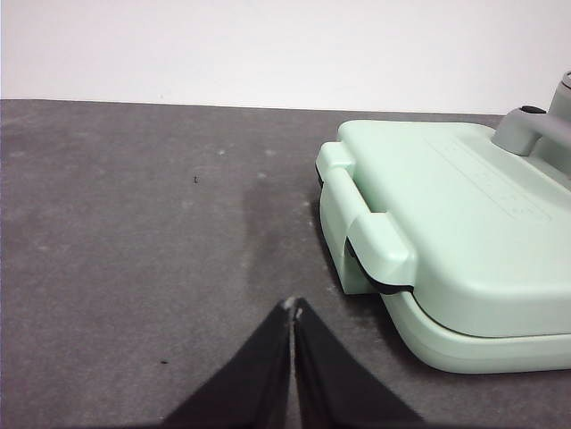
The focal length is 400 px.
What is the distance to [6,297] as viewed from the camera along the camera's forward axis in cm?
28.7

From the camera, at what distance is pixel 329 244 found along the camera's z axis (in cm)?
33.5

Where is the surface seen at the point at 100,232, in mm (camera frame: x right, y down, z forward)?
(-169, 16, 358)

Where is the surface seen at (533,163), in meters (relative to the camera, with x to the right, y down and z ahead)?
(0.197, -0.042, 0.331)

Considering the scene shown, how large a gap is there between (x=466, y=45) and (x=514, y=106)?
0.171 m

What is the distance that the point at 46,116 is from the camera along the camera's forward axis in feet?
1.943

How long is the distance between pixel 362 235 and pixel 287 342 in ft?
0.522

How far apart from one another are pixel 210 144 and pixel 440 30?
435 millimetres

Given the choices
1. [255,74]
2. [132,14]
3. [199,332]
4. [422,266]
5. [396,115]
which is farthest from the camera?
[396,115]

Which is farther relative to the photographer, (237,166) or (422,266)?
(237,166)

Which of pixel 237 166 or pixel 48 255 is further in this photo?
pixel 237 166

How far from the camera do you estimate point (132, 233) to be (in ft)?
1.185

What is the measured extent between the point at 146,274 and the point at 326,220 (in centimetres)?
15.0

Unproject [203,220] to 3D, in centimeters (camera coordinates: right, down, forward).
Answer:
(-8.5, 0.5, 38.7)

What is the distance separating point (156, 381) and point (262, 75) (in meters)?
0.551

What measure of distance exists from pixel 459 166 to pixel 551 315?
0.140m

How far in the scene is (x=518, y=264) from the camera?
21.5 centimetres

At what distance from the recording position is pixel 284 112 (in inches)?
27.13

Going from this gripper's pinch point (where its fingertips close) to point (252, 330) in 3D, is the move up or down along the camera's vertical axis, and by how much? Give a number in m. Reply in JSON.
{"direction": "down", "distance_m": 0.049}

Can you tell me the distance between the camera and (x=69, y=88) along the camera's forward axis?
64.4cm

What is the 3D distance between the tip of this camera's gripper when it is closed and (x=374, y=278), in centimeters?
12.4

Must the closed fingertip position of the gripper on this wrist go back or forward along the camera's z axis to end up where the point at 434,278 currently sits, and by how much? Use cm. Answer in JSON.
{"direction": "forward", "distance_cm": 9.0}

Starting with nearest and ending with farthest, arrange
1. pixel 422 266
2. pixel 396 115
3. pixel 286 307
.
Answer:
pixel 286 307 < pixel 422 266 < pixel 396 115

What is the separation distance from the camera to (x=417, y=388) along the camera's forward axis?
0.248 meters

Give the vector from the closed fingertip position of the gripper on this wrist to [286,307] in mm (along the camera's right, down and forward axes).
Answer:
(-3, -4, -10)

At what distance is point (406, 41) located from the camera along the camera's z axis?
2.234ft

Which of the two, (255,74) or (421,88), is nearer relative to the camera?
(255,74)
